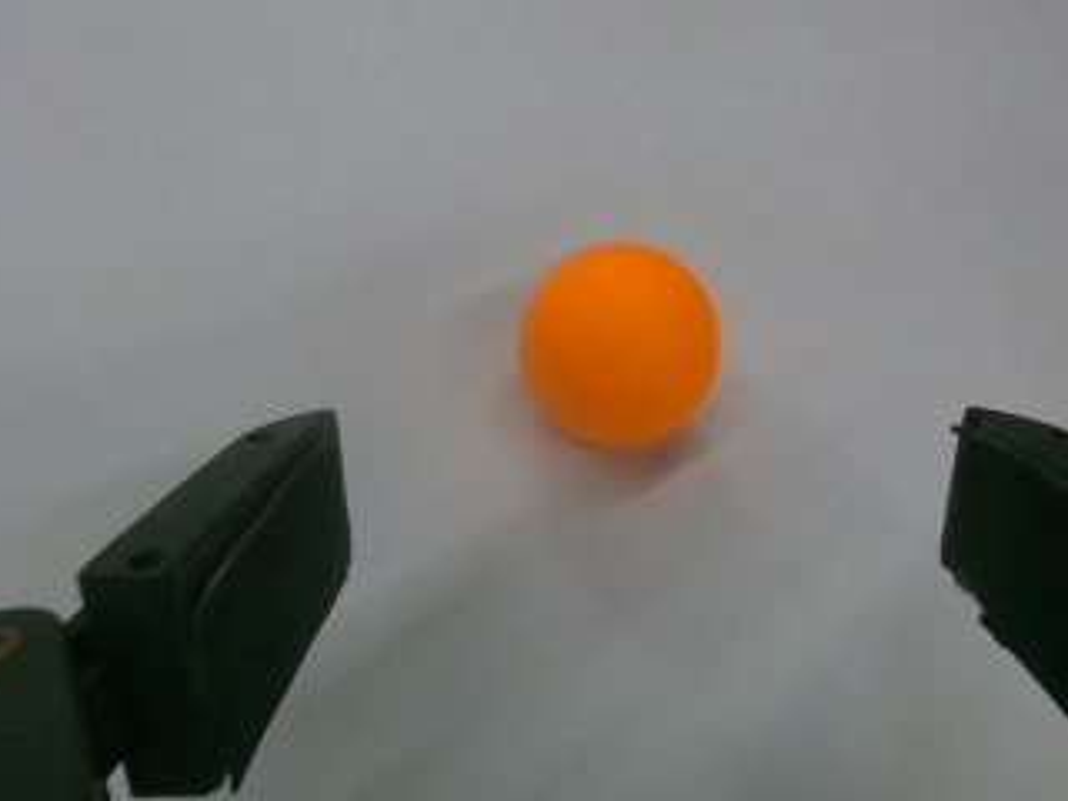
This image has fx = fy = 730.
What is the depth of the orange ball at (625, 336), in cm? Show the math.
Real size ~ 3.8 cm
Opposite edges: (546, 416), (690, 272)
Size in pixels = sqrt((690 - 546)**2 + (416 - 272)**2) = 204 px
Distance = focal length * real size / size in pixels = 730 * 3.8 / 204 = 13.6 cm
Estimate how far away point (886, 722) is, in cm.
13.2
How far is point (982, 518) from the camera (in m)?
0.07
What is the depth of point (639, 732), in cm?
12.3
